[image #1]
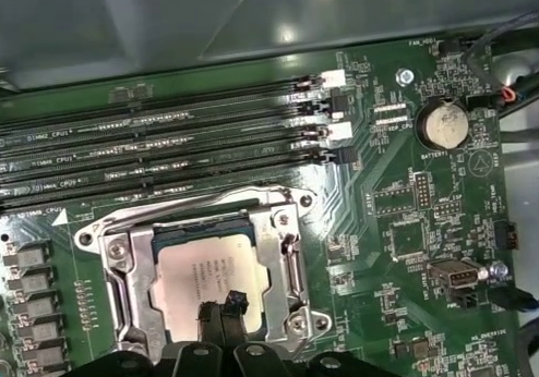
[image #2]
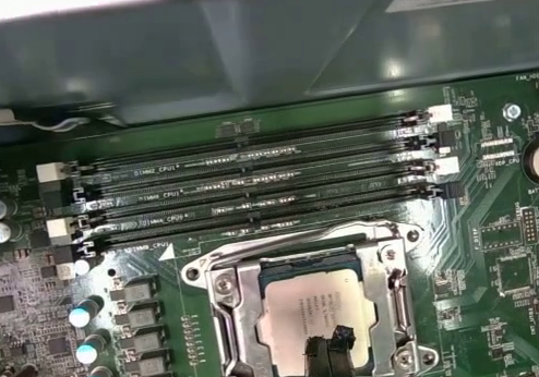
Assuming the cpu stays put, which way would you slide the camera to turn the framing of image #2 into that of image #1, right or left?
Right
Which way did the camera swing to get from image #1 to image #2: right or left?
Left
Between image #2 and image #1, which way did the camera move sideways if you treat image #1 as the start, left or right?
Left
